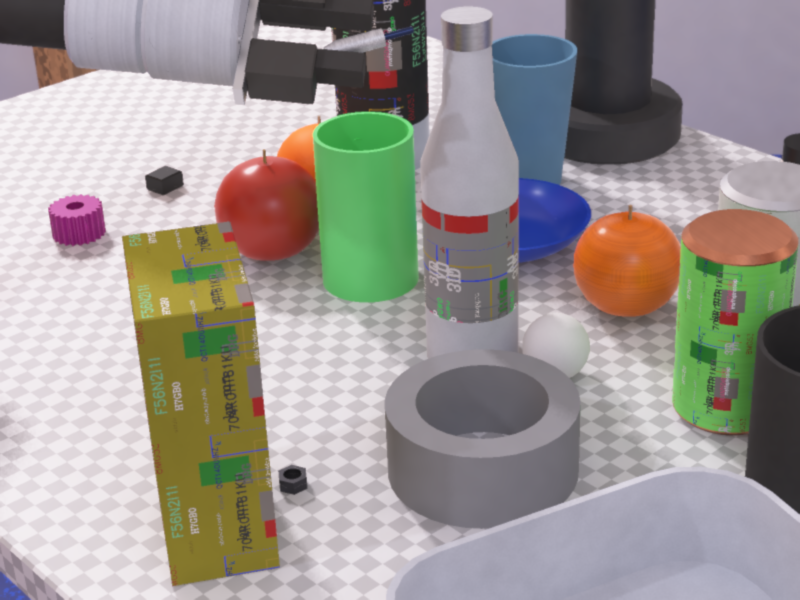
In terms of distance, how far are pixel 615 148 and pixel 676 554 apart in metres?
0.50

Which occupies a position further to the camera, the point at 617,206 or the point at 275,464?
the point at 617,206

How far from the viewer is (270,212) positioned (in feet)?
3.61

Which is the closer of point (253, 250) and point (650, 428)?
point (650, 428)

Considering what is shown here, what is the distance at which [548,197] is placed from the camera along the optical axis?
118.0cm

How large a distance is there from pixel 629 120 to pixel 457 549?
589mm

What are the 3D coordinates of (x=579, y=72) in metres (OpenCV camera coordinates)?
(0.145, -0.184, 1.265)

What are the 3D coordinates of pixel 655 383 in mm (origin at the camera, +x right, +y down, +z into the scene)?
(161, 53, 984)

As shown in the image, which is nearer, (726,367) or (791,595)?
(791,595)

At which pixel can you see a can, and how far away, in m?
(727, 312), 0.887 m

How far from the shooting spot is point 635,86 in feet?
4.14

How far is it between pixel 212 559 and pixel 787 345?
341mm

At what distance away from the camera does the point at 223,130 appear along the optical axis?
135.9 cm

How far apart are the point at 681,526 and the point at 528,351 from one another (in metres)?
0.19

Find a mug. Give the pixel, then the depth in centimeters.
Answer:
(366, 206), 105.0 centimeters

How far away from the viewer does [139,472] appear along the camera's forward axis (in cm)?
92.1

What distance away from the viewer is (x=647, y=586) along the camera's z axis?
2.662 feet

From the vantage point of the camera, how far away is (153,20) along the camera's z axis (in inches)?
33.89

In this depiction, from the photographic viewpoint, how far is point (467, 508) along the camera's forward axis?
858mm
